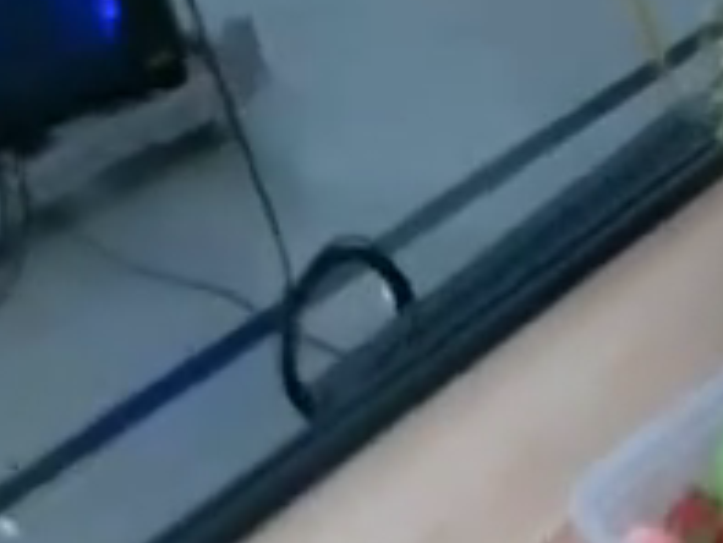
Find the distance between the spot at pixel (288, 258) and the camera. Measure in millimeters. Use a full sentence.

The distance from the camera to the spot at pixel (288, 258) is 2138 millimeters.

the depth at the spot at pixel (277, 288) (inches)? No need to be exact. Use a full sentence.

From where the picture was taken, the spot at pixel (277, 288) is about 82 inches away.

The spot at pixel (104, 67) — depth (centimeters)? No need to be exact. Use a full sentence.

Seen from the camera, the spot at pixel (104, 67) lies at a depth of 237 centimeters.

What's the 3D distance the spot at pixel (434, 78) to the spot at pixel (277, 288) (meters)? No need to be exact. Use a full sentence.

The estimated distance from the spot at pixel (277, 288) to the spot at pixel (434, 78) is 0.71 meters.

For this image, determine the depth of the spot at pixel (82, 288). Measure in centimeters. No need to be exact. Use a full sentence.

Relative to the camera, the spot at pixel (82, 288) sits at a depth of 217 centimeters.

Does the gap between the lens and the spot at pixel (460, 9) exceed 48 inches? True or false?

true

